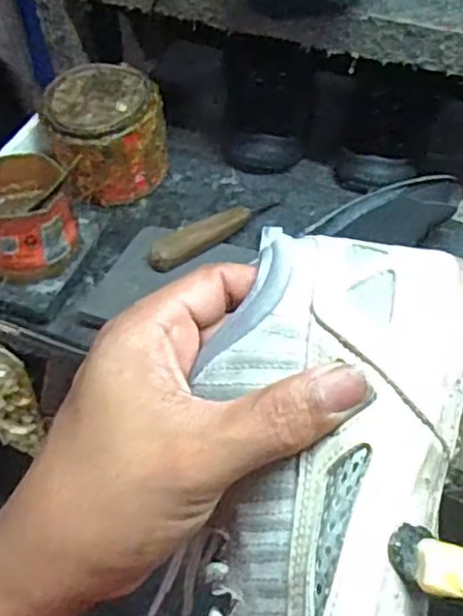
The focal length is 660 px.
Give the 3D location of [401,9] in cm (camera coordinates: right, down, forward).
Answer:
(13.0, -22.8, 48.6)

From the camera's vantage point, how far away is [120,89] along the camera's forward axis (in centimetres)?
59.6

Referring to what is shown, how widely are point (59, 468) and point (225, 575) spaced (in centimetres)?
7.2

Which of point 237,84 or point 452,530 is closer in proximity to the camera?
point 452,530

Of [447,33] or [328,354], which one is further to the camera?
[447,33]

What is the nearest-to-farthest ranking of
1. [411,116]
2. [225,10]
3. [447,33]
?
[447,33], [225,10], [411,116]

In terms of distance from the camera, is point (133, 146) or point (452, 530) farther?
point (133, 146)

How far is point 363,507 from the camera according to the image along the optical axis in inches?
8.21

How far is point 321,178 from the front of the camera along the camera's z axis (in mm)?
653

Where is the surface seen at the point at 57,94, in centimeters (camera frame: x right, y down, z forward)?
(-15.7, -19.3, 59.5)

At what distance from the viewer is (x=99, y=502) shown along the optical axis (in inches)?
8.04

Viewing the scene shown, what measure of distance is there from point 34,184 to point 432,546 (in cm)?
49.0

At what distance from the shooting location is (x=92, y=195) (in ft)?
2.046

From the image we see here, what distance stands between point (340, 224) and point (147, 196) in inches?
9.03

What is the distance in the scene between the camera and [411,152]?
0.669 m

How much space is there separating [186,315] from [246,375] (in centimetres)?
3.1

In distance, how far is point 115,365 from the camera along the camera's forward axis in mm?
222

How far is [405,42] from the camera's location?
491mm

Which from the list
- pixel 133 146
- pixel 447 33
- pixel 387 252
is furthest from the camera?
pixel 133 146

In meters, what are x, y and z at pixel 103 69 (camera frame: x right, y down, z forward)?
(-0.121, -0.224, 0.615)

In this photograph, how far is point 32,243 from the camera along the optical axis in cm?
53.3

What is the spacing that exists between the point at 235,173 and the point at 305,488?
1.570ft

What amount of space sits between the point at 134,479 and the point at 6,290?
1.278 feet
